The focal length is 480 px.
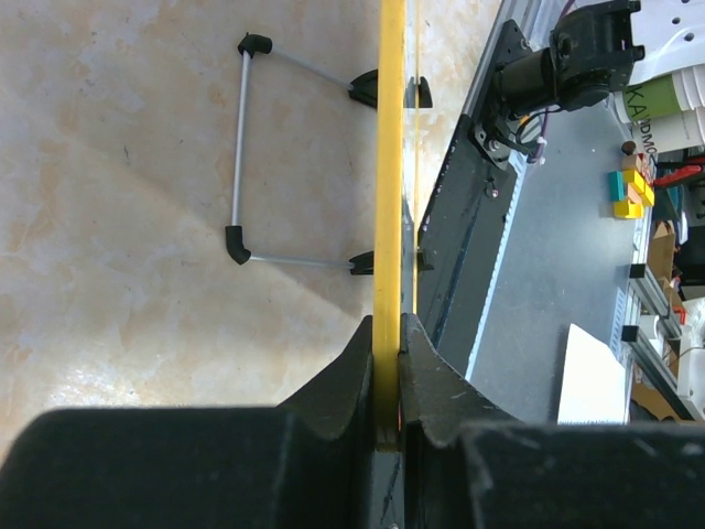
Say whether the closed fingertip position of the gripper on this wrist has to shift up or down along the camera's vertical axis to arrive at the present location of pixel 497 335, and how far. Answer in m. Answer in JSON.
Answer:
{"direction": "down", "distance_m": 0.059}

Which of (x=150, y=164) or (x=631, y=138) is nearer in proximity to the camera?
(x=150, y=164)

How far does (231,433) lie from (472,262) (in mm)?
475

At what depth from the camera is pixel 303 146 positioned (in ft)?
1.178

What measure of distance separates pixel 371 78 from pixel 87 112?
8.91 inches

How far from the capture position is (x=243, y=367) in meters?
0.314

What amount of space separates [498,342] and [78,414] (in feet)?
1.694

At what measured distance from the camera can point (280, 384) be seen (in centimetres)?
33.1

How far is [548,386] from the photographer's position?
0.583 meters

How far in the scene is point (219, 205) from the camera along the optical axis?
31.1 centimetres

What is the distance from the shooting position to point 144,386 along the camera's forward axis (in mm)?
273

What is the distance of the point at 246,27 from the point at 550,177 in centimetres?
45.8

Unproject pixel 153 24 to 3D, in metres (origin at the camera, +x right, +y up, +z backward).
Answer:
(-0.118, 0.143, -0.291)

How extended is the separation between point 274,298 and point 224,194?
0.077 meters

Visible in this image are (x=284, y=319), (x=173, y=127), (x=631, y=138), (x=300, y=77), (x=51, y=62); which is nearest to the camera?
(x=51, y=62)

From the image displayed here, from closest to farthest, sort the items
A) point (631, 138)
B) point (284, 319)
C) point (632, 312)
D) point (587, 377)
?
point (284, 319), point (587, 377), point (632, 312), point (631, 138)

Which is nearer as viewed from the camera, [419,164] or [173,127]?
[173,127]

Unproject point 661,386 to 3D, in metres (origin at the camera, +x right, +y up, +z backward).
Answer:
(0.594, -0.234, -0.865)

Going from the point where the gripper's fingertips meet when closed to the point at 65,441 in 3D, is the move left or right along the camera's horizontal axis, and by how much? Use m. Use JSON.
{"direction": "left", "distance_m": 0.032}

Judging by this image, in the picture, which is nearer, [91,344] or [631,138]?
[91,344]

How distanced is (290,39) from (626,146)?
74.2 cm

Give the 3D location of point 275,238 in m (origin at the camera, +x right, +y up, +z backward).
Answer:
(-0.053, 0.018, -0.337)

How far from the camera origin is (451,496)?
3.1 centimetres

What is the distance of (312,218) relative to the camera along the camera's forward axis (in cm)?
35.9

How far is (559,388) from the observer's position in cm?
60.0

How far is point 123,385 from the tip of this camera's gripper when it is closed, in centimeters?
18.5

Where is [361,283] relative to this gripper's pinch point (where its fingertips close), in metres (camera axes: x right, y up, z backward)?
(-0.003, 0.004, -0.240)
